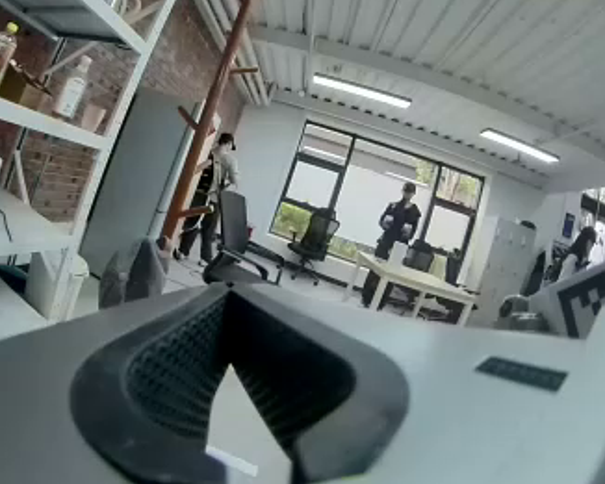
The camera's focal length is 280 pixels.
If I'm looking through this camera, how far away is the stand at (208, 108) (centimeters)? 57.2 cm
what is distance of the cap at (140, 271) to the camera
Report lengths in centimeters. 52.9 cm
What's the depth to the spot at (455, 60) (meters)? 2.368 m
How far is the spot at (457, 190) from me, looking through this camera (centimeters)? 471.2 cm
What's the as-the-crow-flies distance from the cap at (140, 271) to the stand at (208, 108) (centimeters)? 40.3 cm
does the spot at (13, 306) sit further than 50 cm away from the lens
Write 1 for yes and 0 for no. 1
